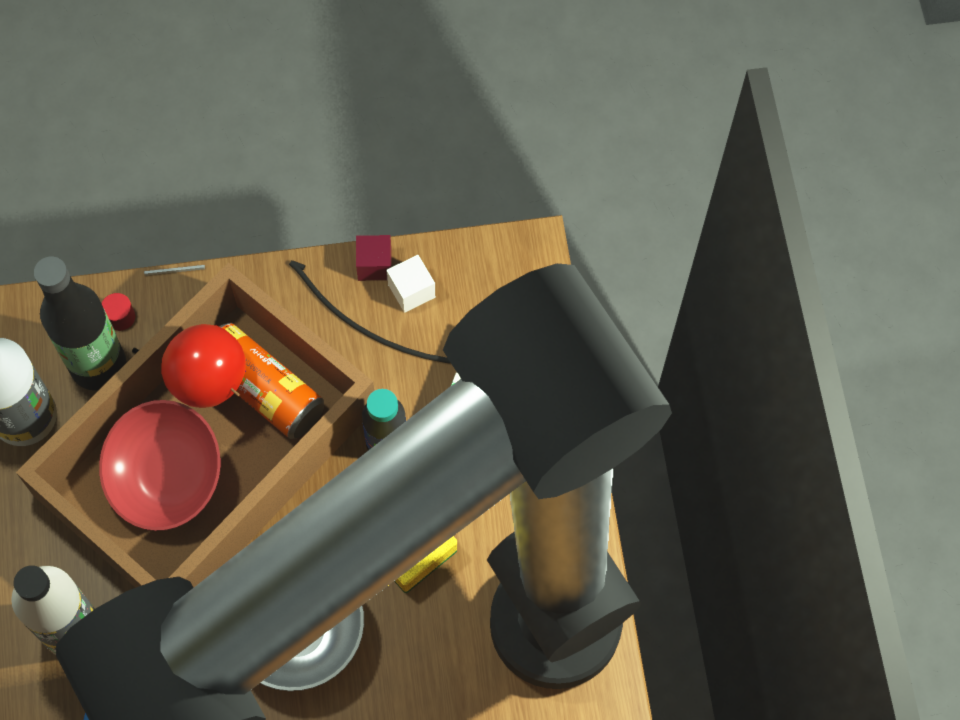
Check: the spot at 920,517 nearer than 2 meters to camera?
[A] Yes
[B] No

[B] No

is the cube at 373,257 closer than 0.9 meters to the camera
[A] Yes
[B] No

[B] No

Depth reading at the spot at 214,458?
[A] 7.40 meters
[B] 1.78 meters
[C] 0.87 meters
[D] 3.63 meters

[B] 1.78 meters

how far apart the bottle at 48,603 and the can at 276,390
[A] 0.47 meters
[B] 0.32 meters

[B] 0.32 meters

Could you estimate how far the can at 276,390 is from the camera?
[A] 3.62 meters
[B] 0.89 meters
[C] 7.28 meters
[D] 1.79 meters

[D] 1.79 meters

